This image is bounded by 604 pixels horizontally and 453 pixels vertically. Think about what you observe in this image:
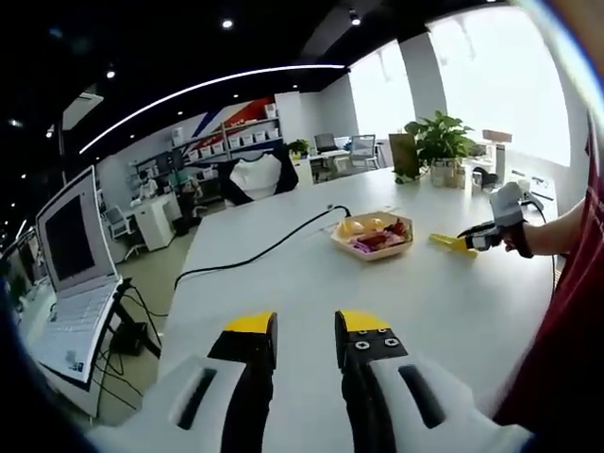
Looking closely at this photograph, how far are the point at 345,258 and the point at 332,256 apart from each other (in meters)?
0.03

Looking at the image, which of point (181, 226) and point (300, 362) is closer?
point (300, 362)

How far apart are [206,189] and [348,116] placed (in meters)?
3.71

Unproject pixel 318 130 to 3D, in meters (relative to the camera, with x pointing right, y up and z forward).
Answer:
(0.286, 2.538, 4.972)

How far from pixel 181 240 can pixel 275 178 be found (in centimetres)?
254.8

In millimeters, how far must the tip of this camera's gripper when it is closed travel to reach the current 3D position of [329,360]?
169

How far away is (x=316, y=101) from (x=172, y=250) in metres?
4.95

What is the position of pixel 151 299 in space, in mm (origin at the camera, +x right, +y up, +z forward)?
(-1616, -778, 1465)

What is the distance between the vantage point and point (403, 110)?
255.7 centimetres

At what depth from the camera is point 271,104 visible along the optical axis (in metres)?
4.30

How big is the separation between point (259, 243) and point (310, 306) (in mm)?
315

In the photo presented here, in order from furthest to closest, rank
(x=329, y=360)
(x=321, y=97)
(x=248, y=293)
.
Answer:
(x=321, y=97) → (x=248, y=293) → (x=329, y=360)

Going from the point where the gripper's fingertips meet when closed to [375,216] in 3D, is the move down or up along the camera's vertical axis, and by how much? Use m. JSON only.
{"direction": "up", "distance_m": 0.073}

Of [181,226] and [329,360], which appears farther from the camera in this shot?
[181,226]

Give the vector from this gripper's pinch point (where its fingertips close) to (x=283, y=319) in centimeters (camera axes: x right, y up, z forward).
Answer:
(-3.9, -11.1, 18.4)

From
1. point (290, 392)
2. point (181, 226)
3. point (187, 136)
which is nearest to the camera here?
point (290, 392)

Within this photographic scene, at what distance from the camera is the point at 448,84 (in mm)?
1563

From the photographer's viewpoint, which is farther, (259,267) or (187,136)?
(187,136)

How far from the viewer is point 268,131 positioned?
175.84 inches

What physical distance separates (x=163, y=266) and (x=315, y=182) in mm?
3075

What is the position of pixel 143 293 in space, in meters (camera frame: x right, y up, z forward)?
(-1.848, -0.775, 1.564)

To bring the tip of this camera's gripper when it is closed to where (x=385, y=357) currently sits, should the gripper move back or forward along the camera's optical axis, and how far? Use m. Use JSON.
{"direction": "back", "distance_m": 0.062}

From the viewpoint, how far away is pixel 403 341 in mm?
220

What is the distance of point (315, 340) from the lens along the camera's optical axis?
0.26 metres

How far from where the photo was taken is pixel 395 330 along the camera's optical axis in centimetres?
24.1

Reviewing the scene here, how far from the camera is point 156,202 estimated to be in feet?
8.21

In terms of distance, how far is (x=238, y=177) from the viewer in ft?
3.61
